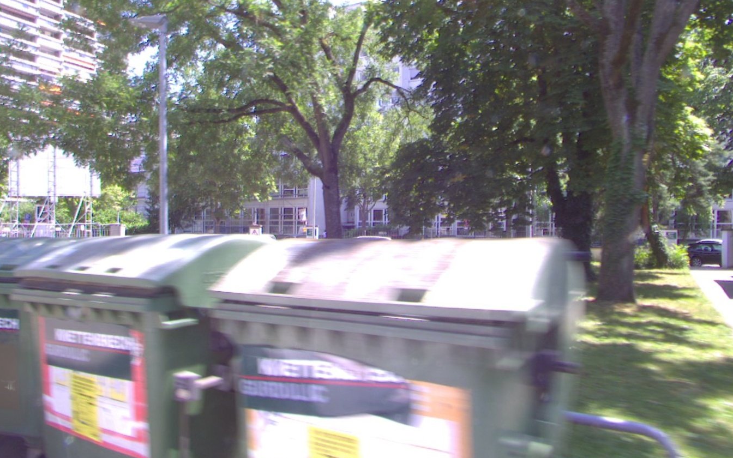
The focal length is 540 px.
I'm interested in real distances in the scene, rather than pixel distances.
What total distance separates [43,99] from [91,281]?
9603mm

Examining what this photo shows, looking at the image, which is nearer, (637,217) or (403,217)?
(637,217)

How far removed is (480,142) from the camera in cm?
1684

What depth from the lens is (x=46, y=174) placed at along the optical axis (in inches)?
1100

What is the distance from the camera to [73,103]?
10.6 metres

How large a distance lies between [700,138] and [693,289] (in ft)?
24.7

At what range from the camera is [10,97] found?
441 inches

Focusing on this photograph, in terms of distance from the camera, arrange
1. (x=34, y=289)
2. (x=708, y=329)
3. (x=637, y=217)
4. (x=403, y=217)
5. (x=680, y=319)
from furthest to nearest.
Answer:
(x=403, y=217)
(x=637, y=217)
(x=680, y=319)
(x=708, y=329)
(x=34, y=289)

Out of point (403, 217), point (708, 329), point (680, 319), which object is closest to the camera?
point (708, 329)

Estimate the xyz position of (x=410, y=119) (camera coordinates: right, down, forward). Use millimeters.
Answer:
(1777, -4242, 21657)

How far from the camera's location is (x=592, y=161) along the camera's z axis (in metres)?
14.0

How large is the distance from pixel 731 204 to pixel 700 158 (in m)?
43.0

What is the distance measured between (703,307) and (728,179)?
75.3 ft

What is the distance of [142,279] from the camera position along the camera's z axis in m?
2.27

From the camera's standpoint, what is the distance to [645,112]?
31.6 ft

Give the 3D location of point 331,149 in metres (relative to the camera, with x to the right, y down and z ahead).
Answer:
(-0.96, -2.08, 14.53)

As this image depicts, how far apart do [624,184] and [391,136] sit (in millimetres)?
12594

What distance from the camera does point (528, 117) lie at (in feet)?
56.0

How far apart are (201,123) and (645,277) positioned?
49.1 ft

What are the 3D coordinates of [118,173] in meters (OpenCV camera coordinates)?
(-7.44, -1.59, 15.74)

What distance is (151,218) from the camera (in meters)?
52.6

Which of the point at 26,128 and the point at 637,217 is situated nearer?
the point at 637,217

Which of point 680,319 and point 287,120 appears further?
point 287,120
